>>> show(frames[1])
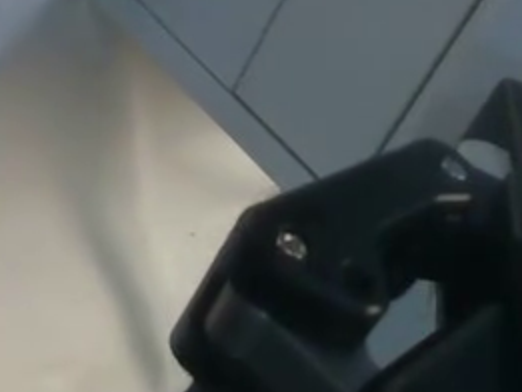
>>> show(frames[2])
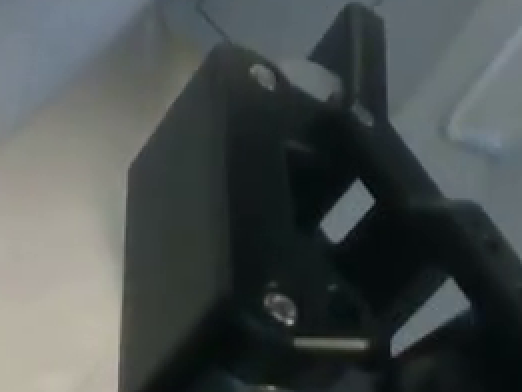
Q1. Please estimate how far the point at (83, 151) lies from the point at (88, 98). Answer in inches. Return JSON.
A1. {"result_in": 1.7}

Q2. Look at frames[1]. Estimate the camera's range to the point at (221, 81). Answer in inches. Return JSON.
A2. {"result_in": 22.4}

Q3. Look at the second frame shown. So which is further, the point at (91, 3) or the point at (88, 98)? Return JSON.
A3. {"result": "point at (88, 98)"}

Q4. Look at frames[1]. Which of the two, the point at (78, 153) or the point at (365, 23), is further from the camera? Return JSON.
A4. {"result": "point at (78, 153)"}

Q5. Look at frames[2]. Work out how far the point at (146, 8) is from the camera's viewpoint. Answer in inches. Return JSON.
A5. {"result_in": 24.1}

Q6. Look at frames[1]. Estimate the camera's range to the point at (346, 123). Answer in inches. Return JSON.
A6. {"result_in": 20.8}

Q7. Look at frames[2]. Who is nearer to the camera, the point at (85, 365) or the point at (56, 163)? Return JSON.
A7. {"result": "point at (56, 163)"}

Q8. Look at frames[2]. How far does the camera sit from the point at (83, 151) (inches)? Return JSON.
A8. {"result_in": 26.6}

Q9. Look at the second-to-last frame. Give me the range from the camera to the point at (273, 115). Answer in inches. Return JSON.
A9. {"result_in": 21.8}

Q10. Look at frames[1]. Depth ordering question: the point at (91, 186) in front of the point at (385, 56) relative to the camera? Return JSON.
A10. {"result": false}

